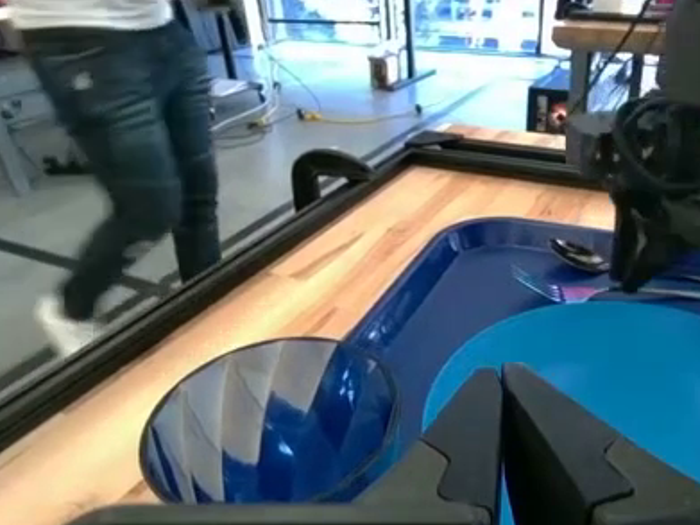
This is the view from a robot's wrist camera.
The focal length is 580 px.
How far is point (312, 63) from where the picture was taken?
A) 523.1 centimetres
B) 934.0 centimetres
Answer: A)
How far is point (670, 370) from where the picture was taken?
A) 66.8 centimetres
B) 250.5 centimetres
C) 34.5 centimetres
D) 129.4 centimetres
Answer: C)
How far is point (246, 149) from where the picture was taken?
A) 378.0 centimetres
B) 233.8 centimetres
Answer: A)
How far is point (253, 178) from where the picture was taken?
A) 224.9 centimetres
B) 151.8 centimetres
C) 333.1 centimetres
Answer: C)
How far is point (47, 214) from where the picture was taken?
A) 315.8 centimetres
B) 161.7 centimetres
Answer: A)
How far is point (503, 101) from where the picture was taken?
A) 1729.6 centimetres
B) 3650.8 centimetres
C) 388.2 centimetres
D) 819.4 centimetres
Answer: C)
